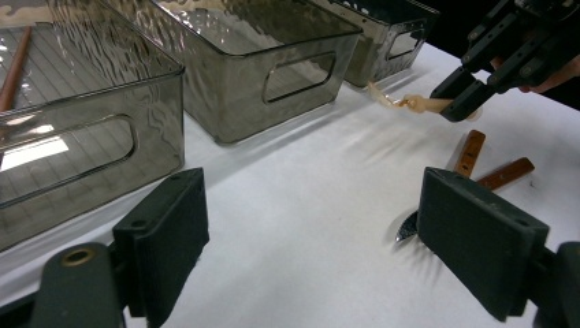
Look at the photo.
Next, the distance between pixel (x=242, y=101) and pixel (x=430, y=103). Give it in cm.
The real-world distance between pixel (x=242, y=101) and pixel (x=430, y=103) is approximately 16.9 centimetres.
From the camera, how far is pixel (x=242, y=101) (cm)?
The distance between the lens and pixel (x=242, y=101) is 21.4 centimetres.
So how far away from us is pixel (x=430, y=103) in this picture (cm)?
The depth of pixel (x=430, y=103) is 26.7 centimetres.
Estimate depth: pixel (x=163, y=103). Give it in cm.
Measured from the camera, pixel (x=163, y=103) is 16.1 centimetres away.
Guess how far pixel (x=426, y=249) is from the lens. Give it in cm.
The image puts pixel (x=426, y=249) at a depth of 20.3 centimetres.
Can you estimate how far pixel (x=60, y=189) is from pixel (x=225, y=294) (cm)?
Straight-line distance, pixel (x=225, y=294) to pixel (x=60, y=189): 9.9 centimetres.
